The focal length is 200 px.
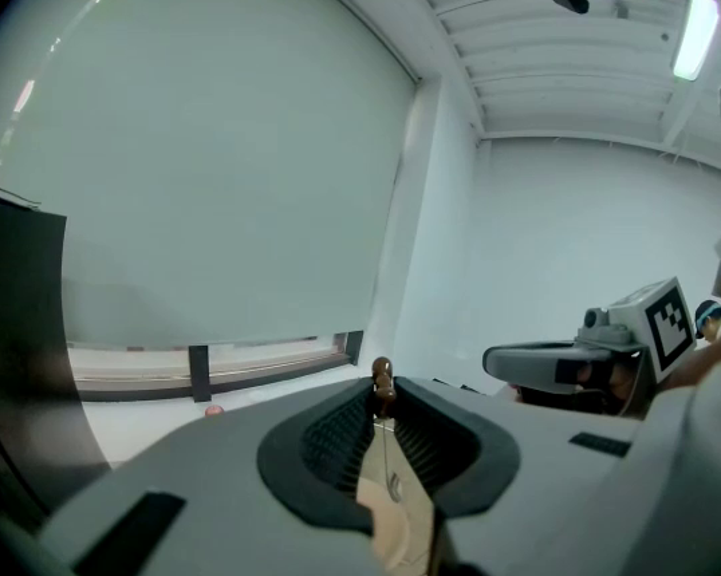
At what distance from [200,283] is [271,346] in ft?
1.824

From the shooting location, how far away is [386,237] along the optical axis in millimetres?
1161

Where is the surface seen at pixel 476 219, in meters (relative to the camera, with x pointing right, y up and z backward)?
(1.138, 0.689, -1.738)

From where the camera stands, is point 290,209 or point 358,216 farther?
point 358,216

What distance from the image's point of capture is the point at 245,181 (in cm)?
58.0

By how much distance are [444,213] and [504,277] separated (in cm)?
93.1

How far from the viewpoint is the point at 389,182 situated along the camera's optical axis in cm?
104.5

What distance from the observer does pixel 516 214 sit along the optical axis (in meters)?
1.502

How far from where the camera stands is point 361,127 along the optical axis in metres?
0.812

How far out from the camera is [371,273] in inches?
44.21

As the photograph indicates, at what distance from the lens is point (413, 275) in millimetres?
1100

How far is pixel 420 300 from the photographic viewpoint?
4.035ft

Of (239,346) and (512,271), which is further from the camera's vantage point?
(512,271)

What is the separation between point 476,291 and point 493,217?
2.467 feet

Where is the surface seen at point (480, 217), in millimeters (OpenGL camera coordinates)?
(1171, 699, -1713)

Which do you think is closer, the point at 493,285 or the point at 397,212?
the point at 397,212

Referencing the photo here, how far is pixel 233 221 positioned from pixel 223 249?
0.096m

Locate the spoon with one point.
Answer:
[381,371]
